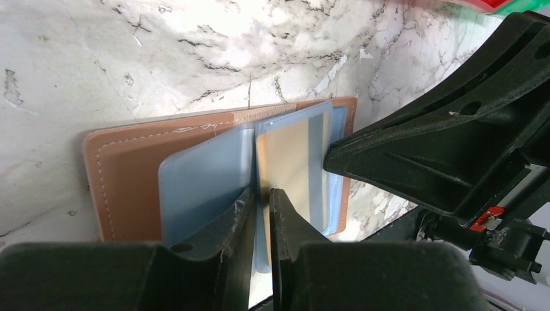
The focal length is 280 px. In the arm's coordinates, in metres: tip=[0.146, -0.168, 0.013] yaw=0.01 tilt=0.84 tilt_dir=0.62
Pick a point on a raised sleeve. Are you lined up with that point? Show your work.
Raised sleeve: at (288, 156)
Spot straight below the gripper: (259, 191)
Offset right in the picture ≈ 0.023 m
Offset up in the picture ≈ 0.014 m
Picture right, in the arm's axes = (cos(yaw), sin(yaw)) = (cos(0.01), sin(0.01)) = (1.000, 0.010)
Picture up, in the arm's axes = (-sin(yaw), cos(yaw)) = (-0.010, 1.000)
Move = offset right · picture right + offset up · picture up = 0.023 · (1.000, 0.010) + 0.014 · (-0.010, 1.000) = (0.023, 0.014) m
Target = tip + move = (0.146, -0.168) + (0.023, 0.014) = (0.169, -0.154) m
Length of the move = √(0.023² + 0.014²) = 0.027 m
Lined up (within 0.02 m)? 0.027 ≥ 0.02, so no
